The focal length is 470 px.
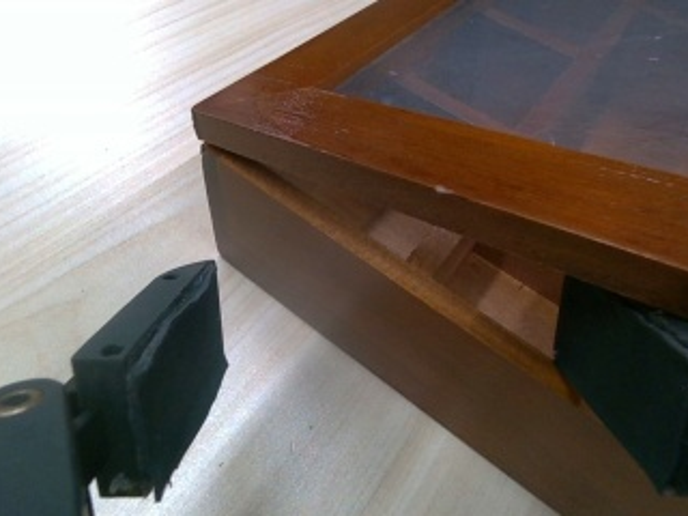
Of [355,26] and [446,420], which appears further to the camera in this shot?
[355,26]

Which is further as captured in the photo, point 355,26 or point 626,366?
point 355,26

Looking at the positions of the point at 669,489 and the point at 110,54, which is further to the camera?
the point at 110,54

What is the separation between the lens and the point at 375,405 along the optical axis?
5.79 inches

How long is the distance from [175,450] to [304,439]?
0.065 meters

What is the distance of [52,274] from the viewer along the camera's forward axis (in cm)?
15.8

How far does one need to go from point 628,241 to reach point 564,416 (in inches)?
1.62

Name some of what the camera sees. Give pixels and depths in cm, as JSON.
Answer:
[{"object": "lid", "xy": [489, 151], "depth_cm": 9.3}, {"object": "box wall", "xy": [351, 312], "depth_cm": 13.8}]

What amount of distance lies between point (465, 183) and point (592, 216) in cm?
2.2

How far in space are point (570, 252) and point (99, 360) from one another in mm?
73

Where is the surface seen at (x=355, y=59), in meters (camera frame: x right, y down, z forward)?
(0.004, -0.066, 0.153)

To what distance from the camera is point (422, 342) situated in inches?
4.95

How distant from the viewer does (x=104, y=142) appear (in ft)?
0.632

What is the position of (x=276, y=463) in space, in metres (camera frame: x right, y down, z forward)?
(-0.020, 0.059, 0.134)

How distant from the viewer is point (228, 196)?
0.132 m

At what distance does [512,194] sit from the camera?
0.269 feet

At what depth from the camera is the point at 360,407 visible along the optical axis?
14.6 centimetres

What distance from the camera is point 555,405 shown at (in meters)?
0.095
